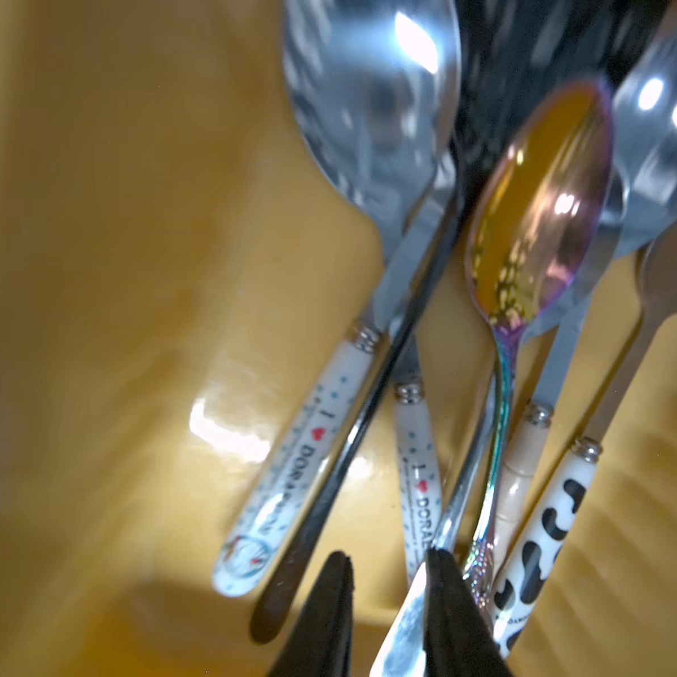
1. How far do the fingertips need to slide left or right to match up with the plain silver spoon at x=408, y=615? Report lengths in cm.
Roughly 0.7 cm right.
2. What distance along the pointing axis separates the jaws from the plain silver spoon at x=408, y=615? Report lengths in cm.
About 1.2 cm.
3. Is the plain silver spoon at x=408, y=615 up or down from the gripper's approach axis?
Move the gripper down.
